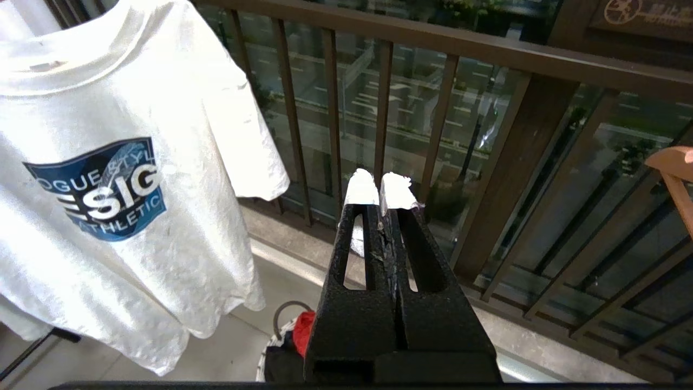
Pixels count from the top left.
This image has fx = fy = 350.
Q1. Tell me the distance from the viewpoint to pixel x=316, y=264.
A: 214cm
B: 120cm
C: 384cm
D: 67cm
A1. B

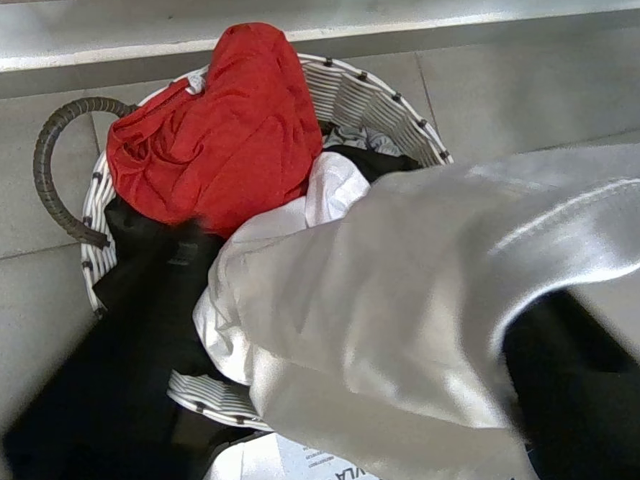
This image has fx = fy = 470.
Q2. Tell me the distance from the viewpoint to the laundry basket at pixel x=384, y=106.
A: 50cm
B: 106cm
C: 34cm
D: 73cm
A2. A

